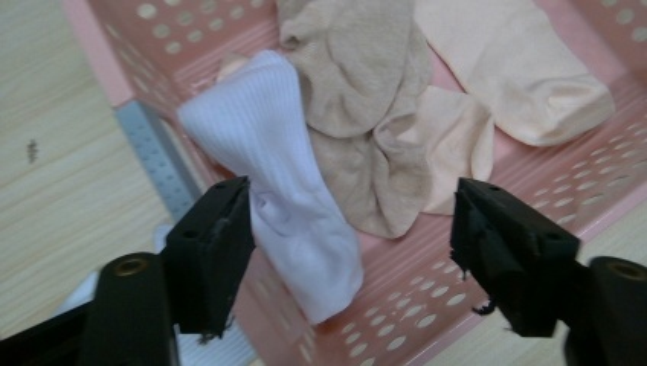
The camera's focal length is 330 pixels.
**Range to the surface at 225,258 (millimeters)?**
Roughly 79 mm from the viewpoint.

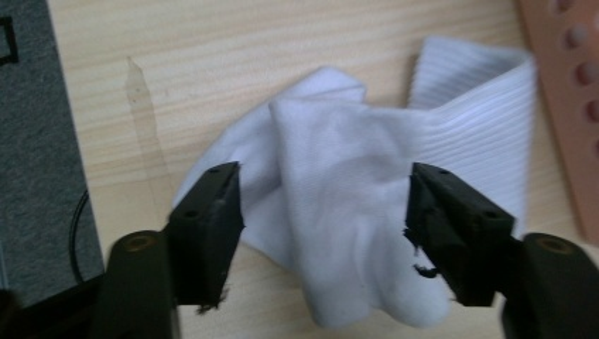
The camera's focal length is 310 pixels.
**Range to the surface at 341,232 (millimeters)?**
Roughly 114 mm from the viewpoint.

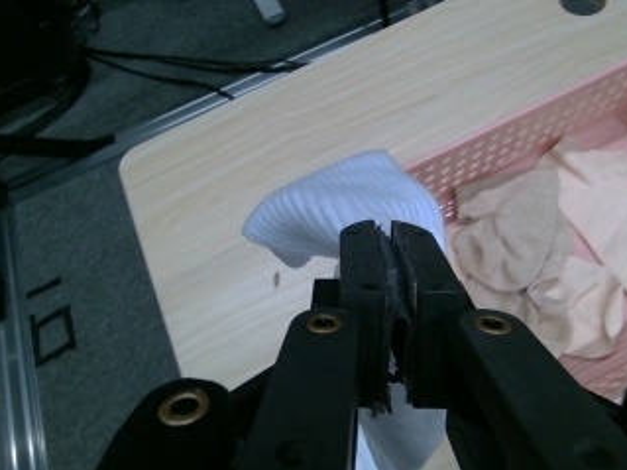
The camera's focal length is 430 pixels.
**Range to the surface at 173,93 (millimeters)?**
Roughly 1383 mm from the viewpoint.

